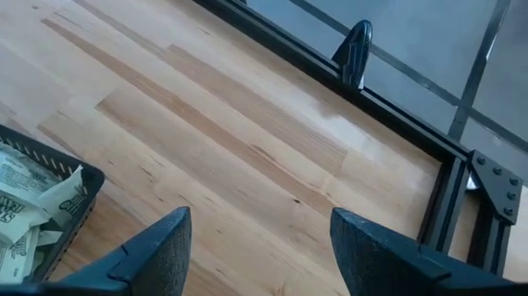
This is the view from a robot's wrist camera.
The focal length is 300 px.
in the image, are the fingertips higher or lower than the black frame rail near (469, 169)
lower

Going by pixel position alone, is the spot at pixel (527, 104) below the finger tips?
no

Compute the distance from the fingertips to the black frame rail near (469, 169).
320 millimetres

